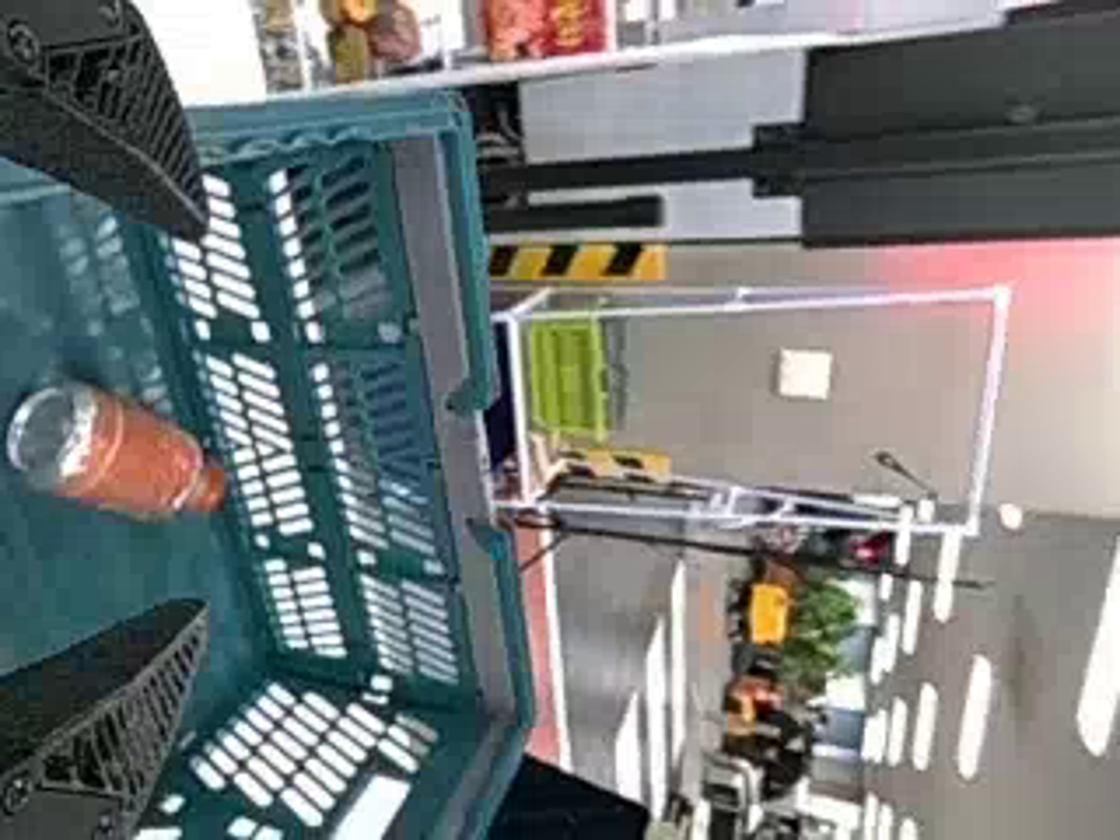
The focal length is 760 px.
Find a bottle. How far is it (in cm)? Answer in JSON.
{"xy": [120, 456], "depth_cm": 42.5}
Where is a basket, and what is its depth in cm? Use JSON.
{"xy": [463, 421], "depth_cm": 46.5}
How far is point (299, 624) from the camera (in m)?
0.610
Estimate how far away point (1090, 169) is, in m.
1.081
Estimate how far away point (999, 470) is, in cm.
195.8
